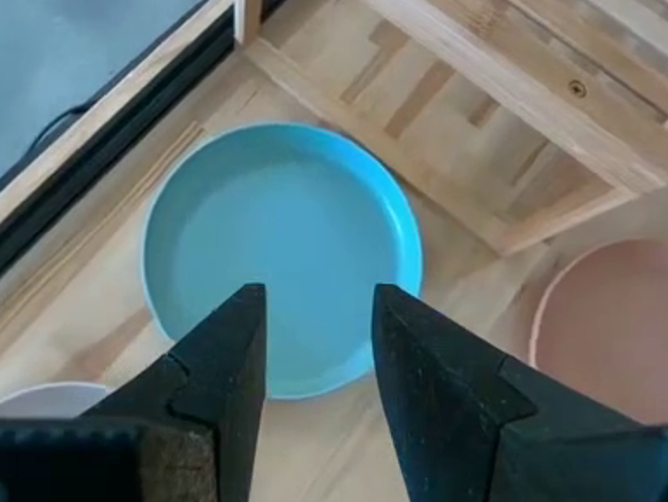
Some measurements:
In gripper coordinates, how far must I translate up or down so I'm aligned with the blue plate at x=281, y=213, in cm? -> Down by 8.2 centimeters.
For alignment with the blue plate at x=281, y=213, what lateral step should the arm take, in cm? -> Left by 0.7 centimeters.
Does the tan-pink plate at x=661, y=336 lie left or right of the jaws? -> Right.
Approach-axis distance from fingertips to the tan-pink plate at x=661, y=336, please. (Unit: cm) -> Approximately 24.1 centimeters.
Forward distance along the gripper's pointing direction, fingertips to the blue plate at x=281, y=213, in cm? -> Approximately 27.9 centimeters.
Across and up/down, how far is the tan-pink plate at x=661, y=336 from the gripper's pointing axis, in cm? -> Right by 26.0 centimeters, down by 15.9 centimeters.
